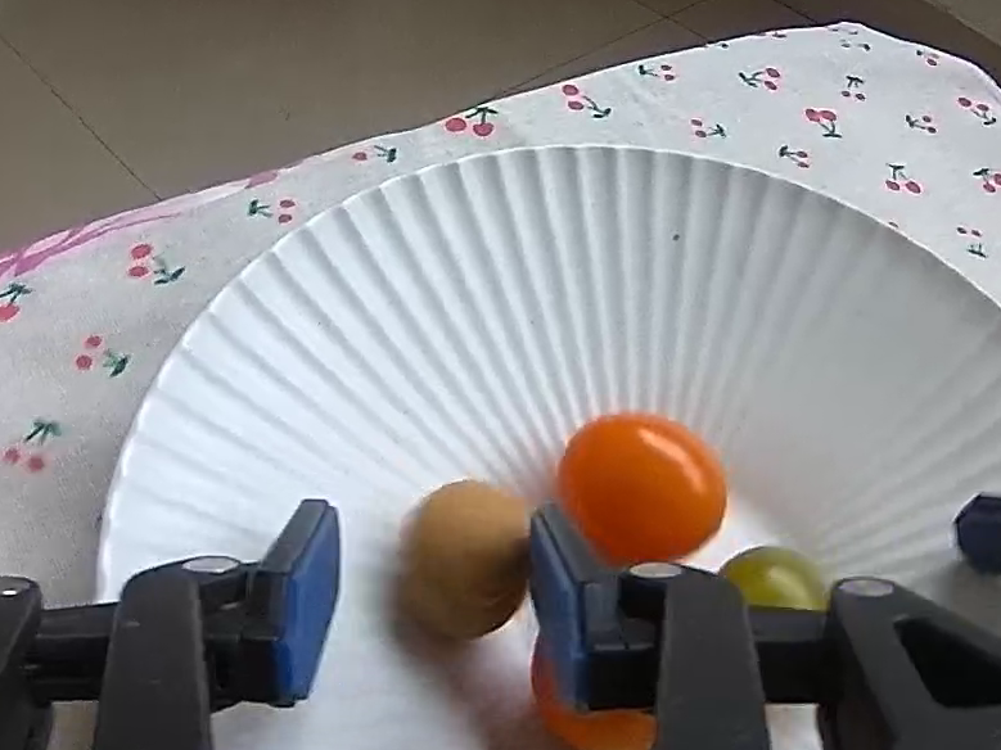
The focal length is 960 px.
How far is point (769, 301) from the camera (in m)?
0.223
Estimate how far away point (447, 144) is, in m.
0.288
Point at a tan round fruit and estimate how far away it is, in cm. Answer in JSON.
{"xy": [473, 532], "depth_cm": 15.7}
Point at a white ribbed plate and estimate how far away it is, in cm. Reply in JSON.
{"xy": [445, 324], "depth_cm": 21.1}
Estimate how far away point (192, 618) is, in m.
0.090
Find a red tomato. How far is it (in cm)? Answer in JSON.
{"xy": [637, 480], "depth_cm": 18.4}
